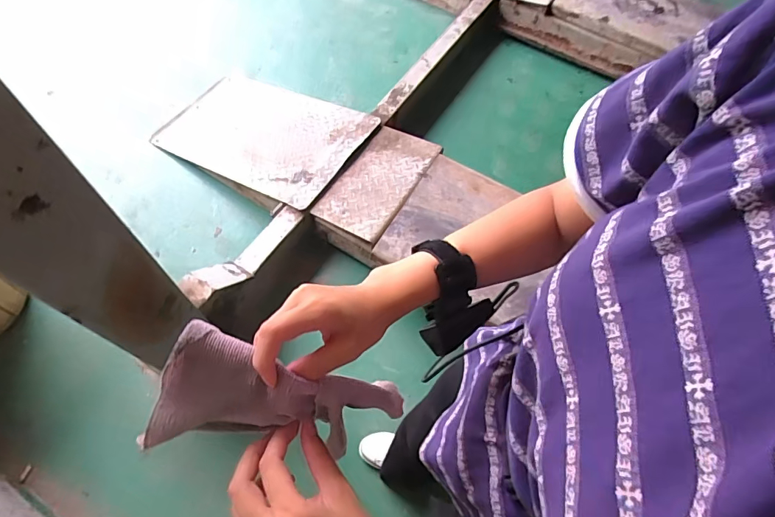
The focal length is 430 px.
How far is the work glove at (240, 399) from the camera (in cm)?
33.0
